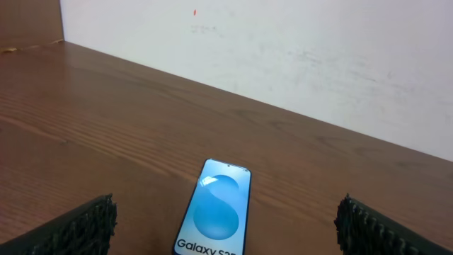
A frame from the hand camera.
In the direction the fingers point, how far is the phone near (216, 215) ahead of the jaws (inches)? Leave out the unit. 5.2
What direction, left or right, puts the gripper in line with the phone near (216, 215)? left
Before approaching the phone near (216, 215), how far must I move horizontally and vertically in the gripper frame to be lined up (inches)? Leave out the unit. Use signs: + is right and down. -0.5, 5.7
